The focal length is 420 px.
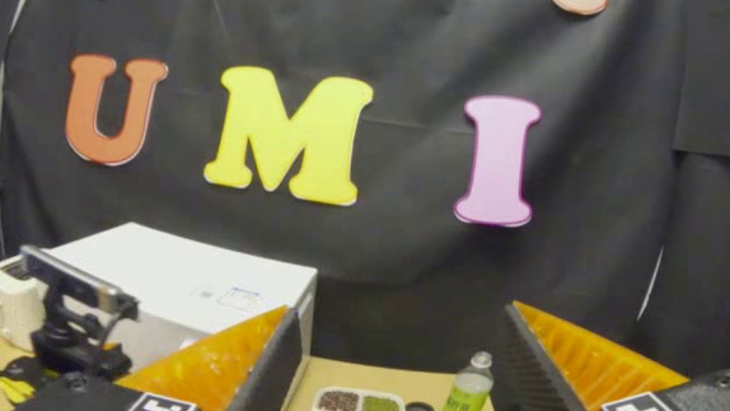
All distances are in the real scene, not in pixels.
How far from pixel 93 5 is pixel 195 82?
1.544ft

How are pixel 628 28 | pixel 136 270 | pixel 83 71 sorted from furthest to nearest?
pixel 83 71 > pixel 628 28 > pixel 136 270

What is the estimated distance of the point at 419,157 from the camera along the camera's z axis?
2.832ft

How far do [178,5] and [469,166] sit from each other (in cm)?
83.2

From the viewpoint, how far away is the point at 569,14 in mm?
769

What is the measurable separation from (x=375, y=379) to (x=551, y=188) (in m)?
0.60

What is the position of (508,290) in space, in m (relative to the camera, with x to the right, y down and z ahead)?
(0.327, 0.233, 0.892)

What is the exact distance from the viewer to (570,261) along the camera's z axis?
0.87 metres

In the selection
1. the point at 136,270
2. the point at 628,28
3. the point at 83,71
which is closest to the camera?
the point at 136,270

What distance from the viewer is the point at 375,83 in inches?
33.69

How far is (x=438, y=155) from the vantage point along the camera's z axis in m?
0.86

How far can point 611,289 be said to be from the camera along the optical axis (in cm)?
86.2

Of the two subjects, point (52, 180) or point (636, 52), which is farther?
point (52, 180)

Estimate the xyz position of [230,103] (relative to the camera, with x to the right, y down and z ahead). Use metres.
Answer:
(-0.310, -0.255, 0.870)

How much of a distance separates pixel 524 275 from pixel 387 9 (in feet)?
2.49

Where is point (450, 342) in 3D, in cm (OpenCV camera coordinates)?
(20.1, 38.4, 92.9)

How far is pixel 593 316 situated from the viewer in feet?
2.89

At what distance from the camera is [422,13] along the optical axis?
0.81 metres

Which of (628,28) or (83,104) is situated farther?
(83,104)

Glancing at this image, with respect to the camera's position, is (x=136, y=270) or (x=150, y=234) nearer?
(x=136, y=270)

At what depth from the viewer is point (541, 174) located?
2.753 feet

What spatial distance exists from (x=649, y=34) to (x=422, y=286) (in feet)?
2.95

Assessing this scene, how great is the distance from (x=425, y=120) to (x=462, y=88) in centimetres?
11.5
